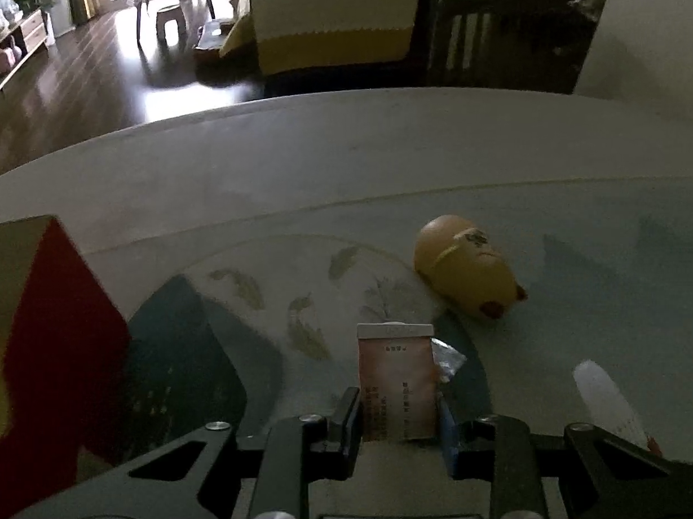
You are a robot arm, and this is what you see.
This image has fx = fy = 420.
To reach the small pink sachet at (x=397, y=390), which vertical direction in the picture must the yellowish pig-shaped toy at (x=468, y=274) travel? down
Is the yellowish pig-shaped toy at (x=468, y=274) thinner than 7.5 cm in width? Reply YES or NO. YES
Hey, can you tell me whether the small pink sachet at (x=397, y=390) is closer to the camera or farther from it than the yellowish pig-shaped toy at (x=468, y=274)? closer
